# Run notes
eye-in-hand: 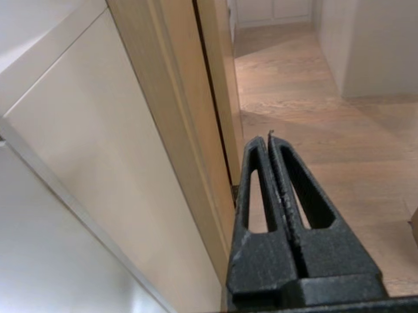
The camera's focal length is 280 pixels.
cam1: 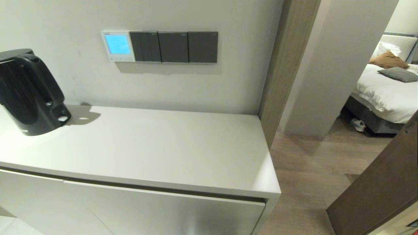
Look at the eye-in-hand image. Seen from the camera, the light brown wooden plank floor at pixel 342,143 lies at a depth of 127.3 cm.
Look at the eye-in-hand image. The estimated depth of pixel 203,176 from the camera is 46.9 cm.
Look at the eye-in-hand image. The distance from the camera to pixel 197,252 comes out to 58.2 cm.
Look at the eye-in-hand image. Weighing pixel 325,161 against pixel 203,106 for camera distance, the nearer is pixel 203,106.
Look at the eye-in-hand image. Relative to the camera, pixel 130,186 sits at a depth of 32.8 cm.
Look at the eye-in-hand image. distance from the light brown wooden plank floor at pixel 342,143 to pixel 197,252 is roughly 98.7 cm
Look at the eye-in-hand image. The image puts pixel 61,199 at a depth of 24.3 cm.
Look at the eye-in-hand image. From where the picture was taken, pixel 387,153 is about 119.3 cm away.
